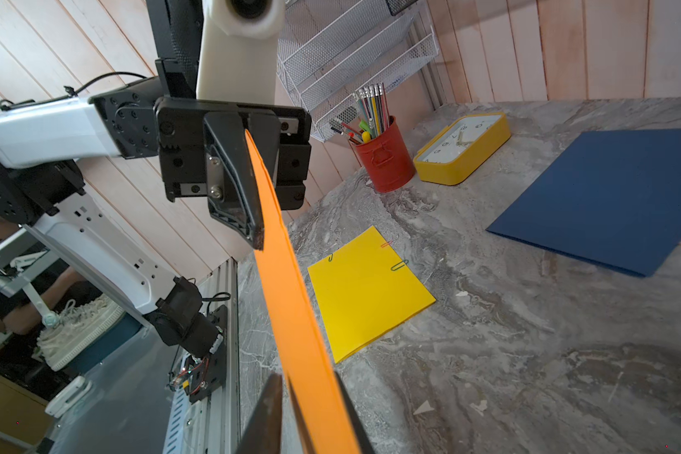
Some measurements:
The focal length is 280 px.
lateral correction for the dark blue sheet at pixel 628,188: right: 14 inches
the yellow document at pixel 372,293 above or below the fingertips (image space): above
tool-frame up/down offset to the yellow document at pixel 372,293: down: 7 inches
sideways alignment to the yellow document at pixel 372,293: right: 4 inches
